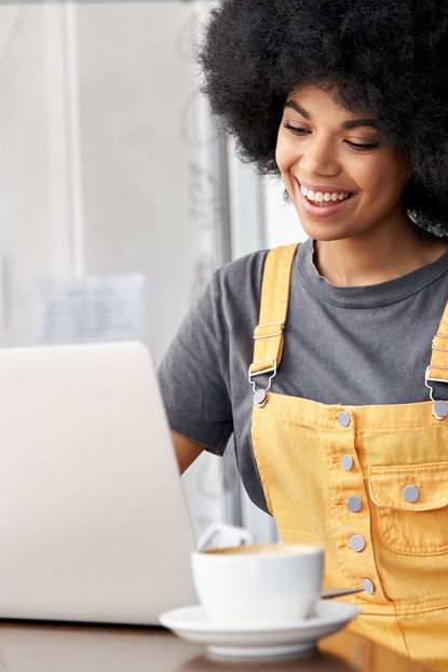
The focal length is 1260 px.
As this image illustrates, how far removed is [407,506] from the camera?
146 centimetres

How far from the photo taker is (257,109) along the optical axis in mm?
1788

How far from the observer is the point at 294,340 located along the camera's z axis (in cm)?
161

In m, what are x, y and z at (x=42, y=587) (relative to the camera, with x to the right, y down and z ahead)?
(-0.16, 0.21, 1.11)

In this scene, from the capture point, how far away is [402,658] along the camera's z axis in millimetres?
973

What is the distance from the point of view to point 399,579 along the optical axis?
1.47 metres

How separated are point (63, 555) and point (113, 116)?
2820 mm

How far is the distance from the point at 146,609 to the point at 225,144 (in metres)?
2.87

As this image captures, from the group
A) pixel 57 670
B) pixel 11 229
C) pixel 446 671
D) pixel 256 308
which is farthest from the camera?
pixel 11 229

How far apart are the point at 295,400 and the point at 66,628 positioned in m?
0.50

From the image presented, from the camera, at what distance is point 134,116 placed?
12.4ft

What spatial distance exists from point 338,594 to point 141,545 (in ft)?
0.54

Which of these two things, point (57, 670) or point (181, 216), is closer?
point (57, 670)

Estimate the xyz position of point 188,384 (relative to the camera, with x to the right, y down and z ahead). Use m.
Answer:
(-0.05, 0.06, 1.69)

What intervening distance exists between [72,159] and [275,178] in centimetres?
171

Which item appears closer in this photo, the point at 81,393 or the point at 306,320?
the point at 81,393

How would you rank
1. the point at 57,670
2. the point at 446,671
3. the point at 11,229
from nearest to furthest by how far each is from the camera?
the point at 57,670, the point at 446,671, the point at 11,229

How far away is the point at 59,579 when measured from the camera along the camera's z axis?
1103 millimetres

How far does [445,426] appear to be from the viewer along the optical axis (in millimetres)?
1456

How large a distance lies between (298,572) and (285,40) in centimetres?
88

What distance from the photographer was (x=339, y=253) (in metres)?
1.62

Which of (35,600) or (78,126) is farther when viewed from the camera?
(78,126)

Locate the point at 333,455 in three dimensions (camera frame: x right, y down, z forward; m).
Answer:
(0.13, 0.14, 1.49)
